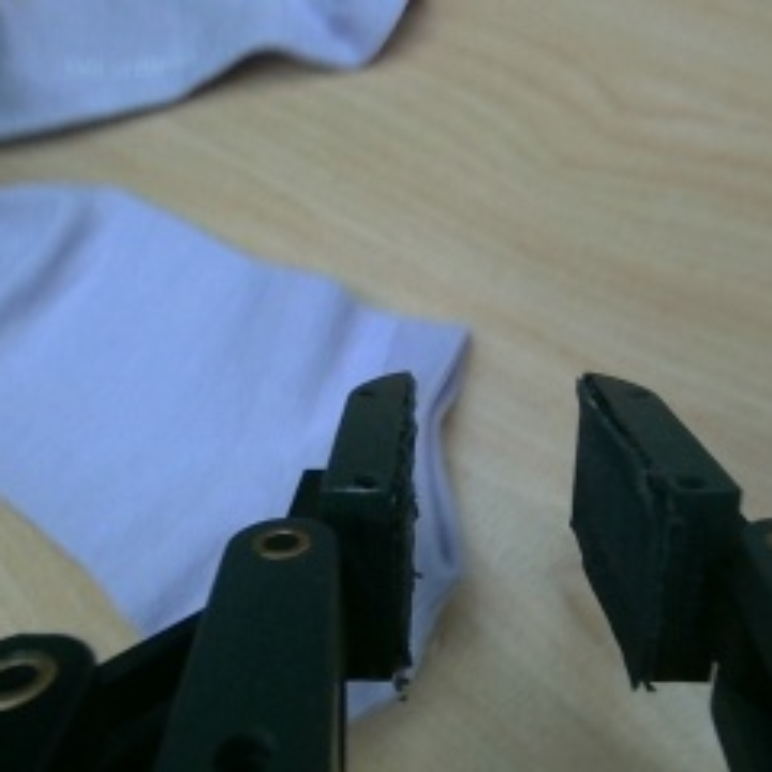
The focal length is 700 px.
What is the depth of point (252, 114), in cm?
21.1
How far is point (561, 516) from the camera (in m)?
0.140
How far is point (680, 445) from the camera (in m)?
0.081
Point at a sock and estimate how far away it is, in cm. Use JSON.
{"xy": [123, 365], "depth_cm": 17.1}
